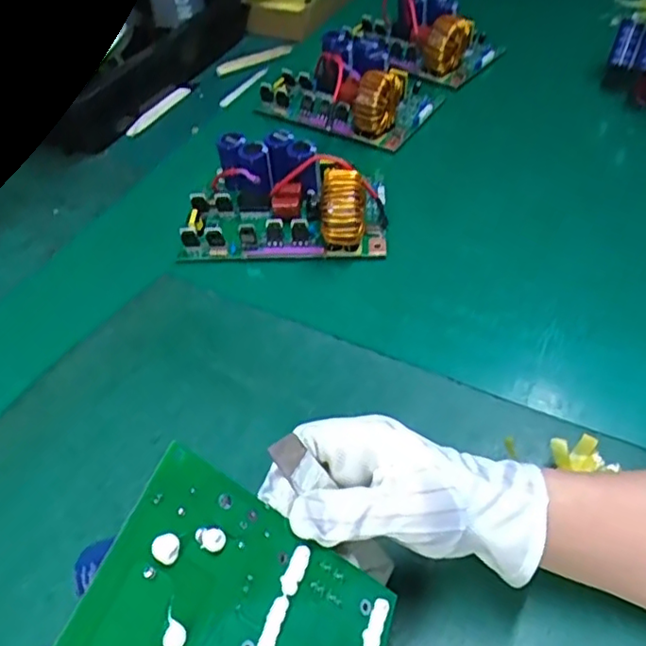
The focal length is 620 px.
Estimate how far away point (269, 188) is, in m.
0.559
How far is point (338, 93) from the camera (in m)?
0.693
